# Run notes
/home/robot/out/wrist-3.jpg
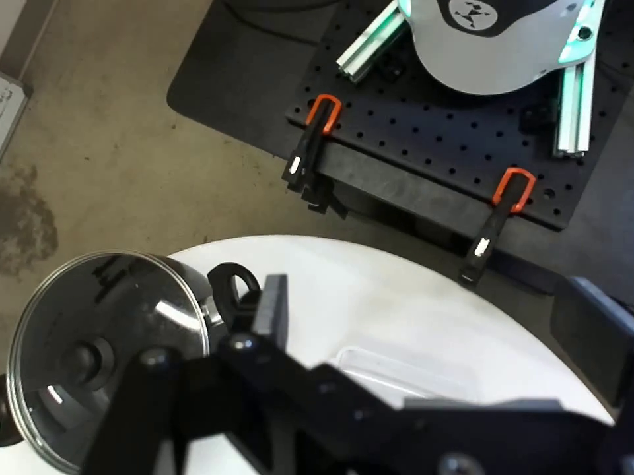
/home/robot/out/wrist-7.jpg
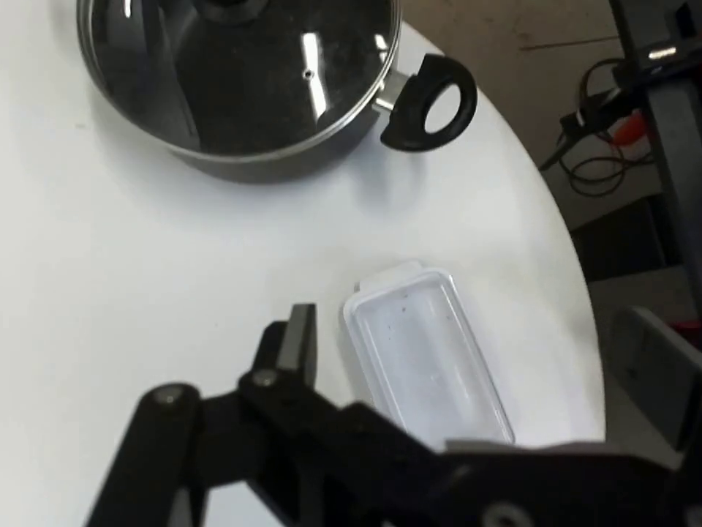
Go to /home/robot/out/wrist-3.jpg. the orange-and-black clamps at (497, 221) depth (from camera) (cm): 43
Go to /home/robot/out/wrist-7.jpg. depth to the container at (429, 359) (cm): 48
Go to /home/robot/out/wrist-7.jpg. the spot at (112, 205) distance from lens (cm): 53
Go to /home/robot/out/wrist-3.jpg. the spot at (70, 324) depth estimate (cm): 62
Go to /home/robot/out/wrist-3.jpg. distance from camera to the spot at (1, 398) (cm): 60
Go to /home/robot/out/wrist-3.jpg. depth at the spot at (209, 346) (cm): 53
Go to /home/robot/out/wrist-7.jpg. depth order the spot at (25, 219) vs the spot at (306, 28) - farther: spot at (25, 219)
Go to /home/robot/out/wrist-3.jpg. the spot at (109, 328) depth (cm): 57
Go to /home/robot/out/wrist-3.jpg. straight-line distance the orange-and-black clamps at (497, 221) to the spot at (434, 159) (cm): 9
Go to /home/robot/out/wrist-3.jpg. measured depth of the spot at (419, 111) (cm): 50
